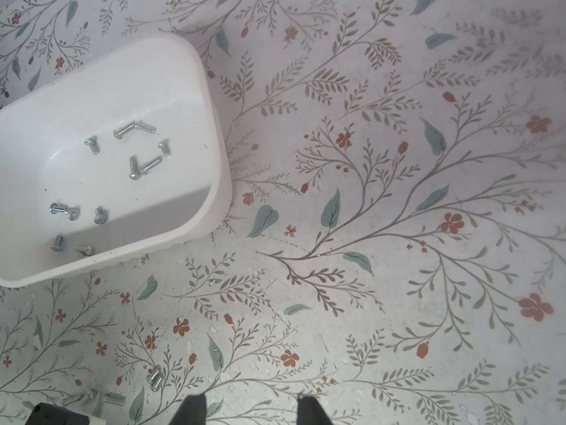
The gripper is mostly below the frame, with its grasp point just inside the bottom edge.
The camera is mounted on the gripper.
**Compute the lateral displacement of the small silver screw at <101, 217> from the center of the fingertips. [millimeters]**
Left: 158 mm

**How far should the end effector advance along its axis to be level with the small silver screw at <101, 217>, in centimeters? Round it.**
About 22 cm

